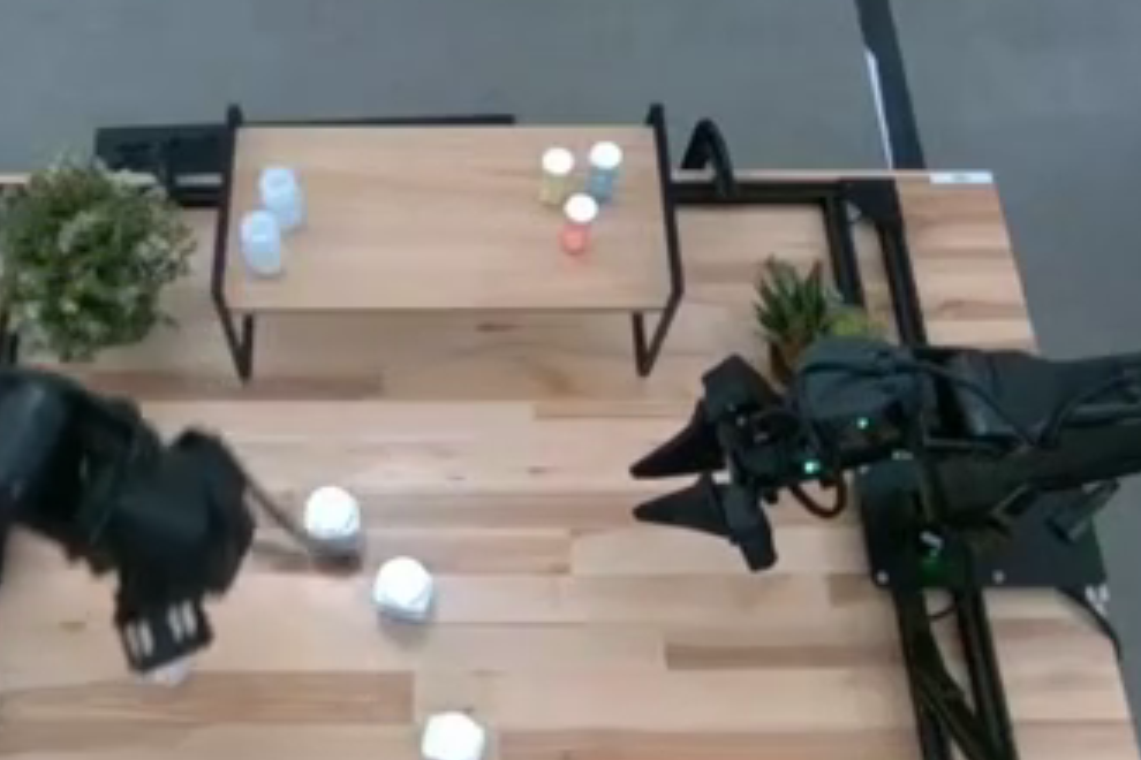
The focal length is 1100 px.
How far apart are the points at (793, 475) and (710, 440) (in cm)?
8.3
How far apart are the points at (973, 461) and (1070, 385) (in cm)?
8.1
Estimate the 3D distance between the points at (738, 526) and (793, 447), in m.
0.09
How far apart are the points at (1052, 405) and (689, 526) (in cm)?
25.8
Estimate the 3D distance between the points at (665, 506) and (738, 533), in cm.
7.7
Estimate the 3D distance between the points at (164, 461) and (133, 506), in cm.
11.2
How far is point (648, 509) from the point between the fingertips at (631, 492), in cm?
3.6
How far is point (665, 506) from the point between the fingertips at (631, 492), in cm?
4.8
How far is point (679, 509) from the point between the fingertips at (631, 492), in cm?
5.4
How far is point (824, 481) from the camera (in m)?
0.81
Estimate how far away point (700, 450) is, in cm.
87.7
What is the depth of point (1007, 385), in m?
0.75
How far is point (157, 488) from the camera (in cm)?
61.5
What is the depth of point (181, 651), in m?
0.69
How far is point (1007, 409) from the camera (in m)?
0.74
